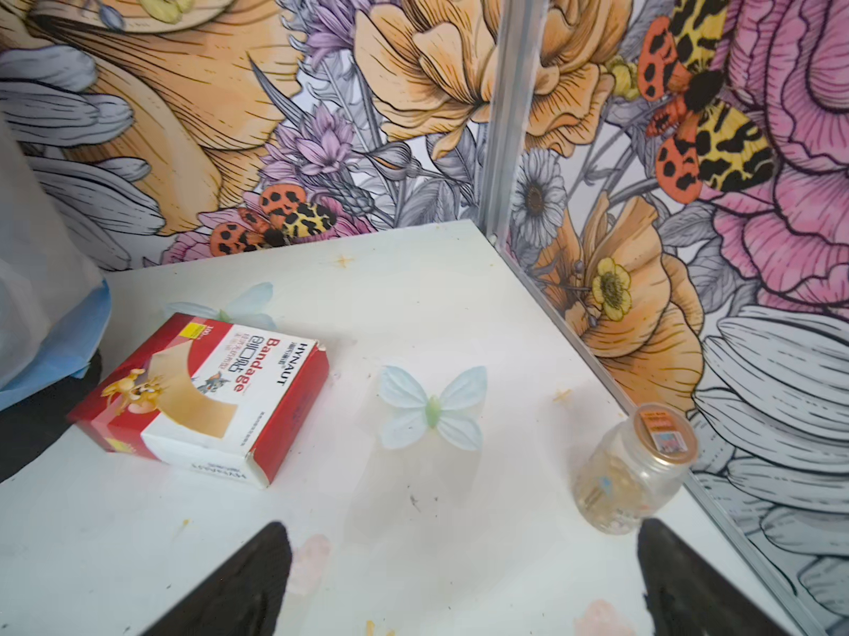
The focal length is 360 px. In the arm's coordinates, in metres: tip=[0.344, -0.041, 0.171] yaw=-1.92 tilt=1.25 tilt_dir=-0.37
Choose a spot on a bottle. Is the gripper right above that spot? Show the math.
Bottle: at (632, 475)
Where the gripper would land: (444, 634)
Gap right in the picture ≈ 0.108 m
Gap up in the picture ≈ 0.065 m
Picture right, in the arm's axes = (cos(yaw), sin(yaw)) = (cos(-1.92), sin(-1.92)) = (-0.342, -0.940)
Picture up, in the arm's axes = (-sin(yaw), cos(yaw)) = (0.940, -0.342)
Move = gap right × picture right + gap up × picture up = 0.108 × (-0.342, -0.940) + 0.065 × (0.940, -0.342) = (0.024, -0.124) m
Goal = tip + move = (0.344, -0.041) + (0.024, -0.124) = (0.368, -0.165) m
Length of the move = √(0.024² + (-0.124)²) = 0.126 m
Lined up (within 0.02 m)? 0.126 ≥ 0.02, so no
